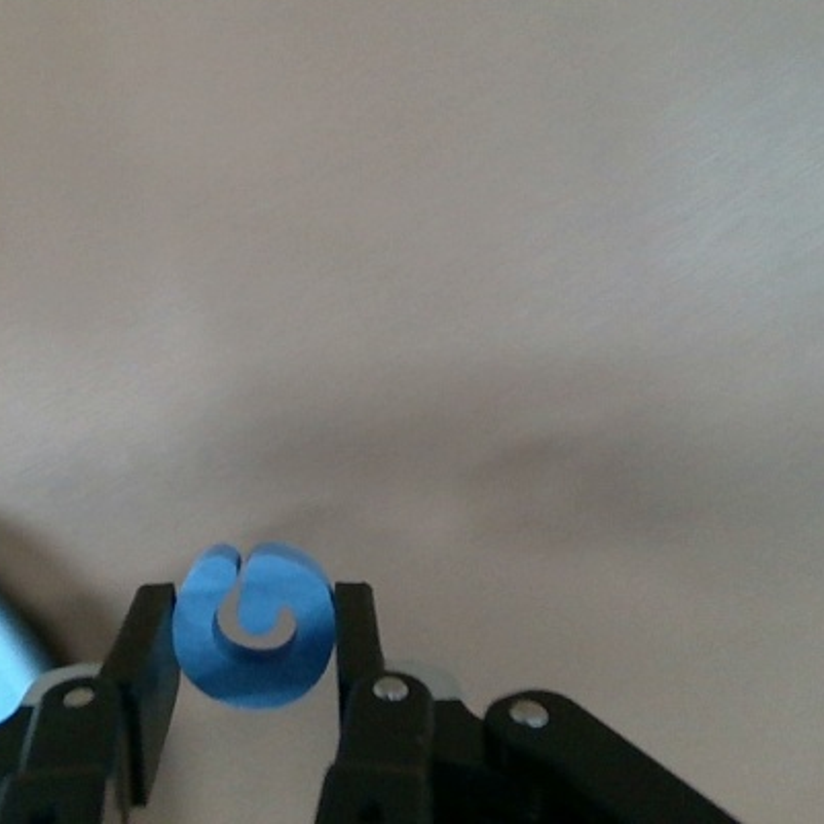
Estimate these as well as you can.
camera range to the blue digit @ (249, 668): 0.145 meters
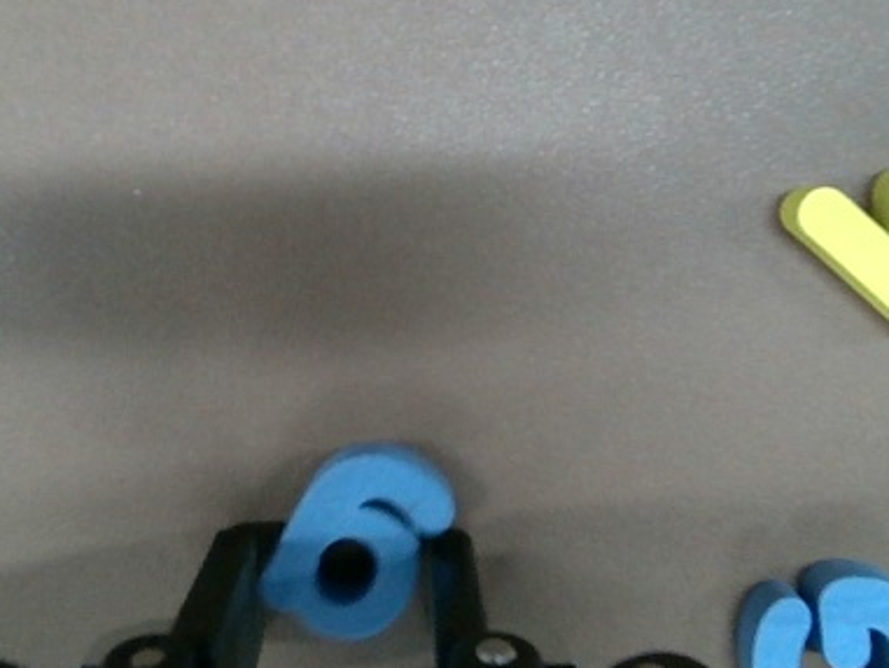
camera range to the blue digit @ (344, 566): 0.153 meters
